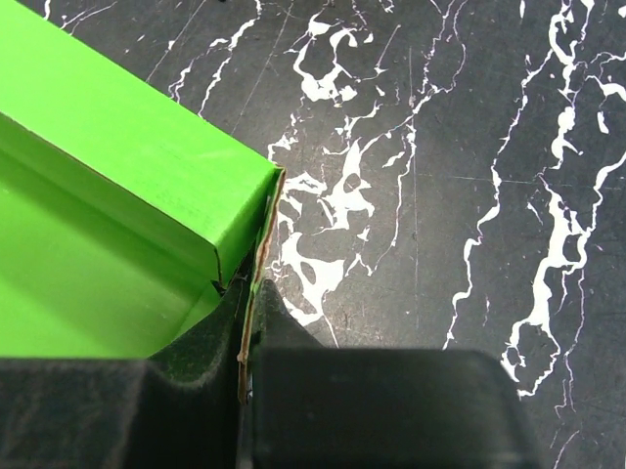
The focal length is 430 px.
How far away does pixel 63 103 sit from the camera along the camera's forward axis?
8.2cm

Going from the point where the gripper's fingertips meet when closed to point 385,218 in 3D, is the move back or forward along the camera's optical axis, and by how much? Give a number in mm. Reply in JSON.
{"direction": "forward", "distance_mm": 36}

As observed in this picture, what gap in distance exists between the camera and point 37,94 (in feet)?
0.27

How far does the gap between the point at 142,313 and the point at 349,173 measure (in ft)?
0.33

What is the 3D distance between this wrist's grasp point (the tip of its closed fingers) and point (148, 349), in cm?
4.7

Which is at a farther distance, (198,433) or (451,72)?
(451,72)

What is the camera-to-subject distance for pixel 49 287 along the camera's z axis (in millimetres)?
146

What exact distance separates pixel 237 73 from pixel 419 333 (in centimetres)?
13.3

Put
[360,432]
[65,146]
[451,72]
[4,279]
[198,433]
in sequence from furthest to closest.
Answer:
[451,72] > [4,279] > [65,146] > [198,433] > [360,432]

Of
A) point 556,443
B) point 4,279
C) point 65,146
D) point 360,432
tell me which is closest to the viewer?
point 360,432

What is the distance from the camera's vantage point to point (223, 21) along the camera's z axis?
183mm

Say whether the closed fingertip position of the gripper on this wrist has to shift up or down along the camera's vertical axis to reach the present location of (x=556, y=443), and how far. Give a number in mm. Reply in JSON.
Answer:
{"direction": "down", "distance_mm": 67}

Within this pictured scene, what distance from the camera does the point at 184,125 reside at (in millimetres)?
87

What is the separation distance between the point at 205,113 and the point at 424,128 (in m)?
0.10

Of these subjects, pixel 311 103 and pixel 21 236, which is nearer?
pixel 21 236

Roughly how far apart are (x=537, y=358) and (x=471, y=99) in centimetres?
11.9

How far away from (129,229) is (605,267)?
21.0 centimetres

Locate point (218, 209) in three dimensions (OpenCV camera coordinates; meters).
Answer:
(-0.019, -0.005, 0.084)

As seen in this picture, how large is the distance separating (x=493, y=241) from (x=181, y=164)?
0.15 metres

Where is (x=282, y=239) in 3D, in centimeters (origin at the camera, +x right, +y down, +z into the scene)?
(-1.3, 0.2, 17.1)

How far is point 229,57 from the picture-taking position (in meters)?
0.18

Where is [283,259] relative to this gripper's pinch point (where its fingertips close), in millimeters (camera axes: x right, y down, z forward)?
(10, -9, 22)

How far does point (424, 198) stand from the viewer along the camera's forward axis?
0.19 m

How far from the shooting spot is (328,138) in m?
0.18

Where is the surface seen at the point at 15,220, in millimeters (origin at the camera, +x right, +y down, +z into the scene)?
(-112, -5, 149)

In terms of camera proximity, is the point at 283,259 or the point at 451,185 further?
the point at 451,185

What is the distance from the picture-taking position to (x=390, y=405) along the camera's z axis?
3.2 cm
